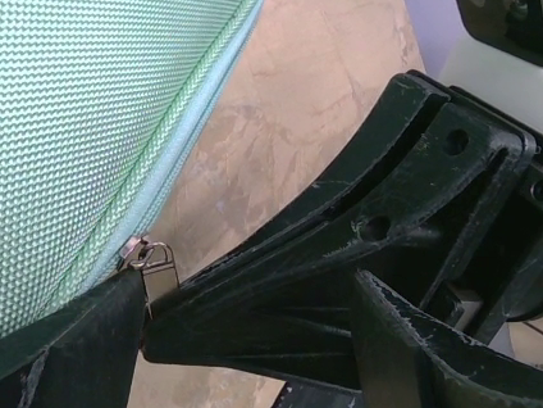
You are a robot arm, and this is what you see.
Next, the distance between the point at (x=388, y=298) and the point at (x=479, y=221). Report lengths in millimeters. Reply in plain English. Measured point to point, the point at (x=388, y=298) and the point at (x=479, y=221) are 45 millimeters apart.
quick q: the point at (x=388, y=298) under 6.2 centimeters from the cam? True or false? false
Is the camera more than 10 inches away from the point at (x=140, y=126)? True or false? false
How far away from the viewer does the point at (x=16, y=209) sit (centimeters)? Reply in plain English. The estimated depth of the point at (x=16, y=209) from the camera is 10.3 centimeters.
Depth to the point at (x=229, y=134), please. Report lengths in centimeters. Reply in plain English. Seen from the camera, the point at (x=229, y=134) lies at a depth of 31.0 centimeters.
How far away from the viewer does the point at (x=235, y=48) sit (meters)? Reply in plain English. Measured from the camera, the point at (x=235, y=48) is 0.178 meters away.
